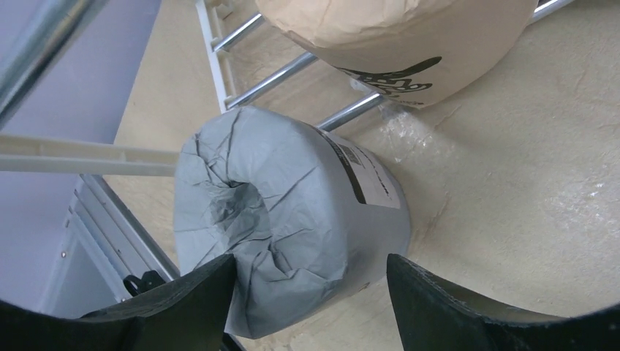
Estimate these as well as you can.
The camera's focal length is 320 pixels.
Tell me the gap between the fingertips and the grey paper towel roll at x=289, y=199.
0.033 m
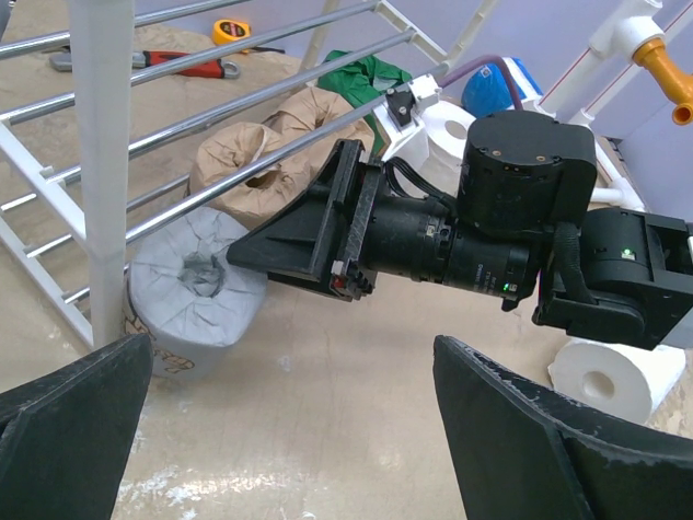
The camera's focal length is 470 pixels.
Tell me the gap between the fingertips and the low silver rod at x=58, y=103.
0.271 m
